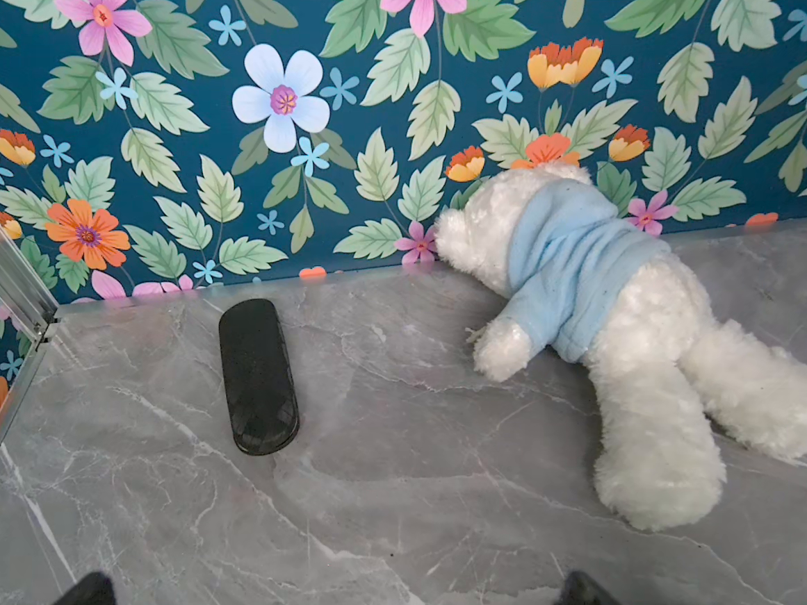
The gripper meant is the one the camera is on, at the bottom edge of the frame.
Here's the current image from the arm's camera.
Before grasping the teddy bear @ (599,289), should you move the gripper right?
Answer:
yes
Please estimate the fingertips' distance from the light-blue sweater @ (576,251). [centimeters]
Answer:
33.8 centimeters
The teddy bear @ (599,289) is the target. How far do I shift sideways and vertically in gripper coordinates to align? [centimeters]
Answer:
18.9 centimeters to the right, 4.1 centimeters down
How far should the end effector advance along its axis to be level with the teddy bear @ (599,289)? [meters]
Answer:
0.256 meters
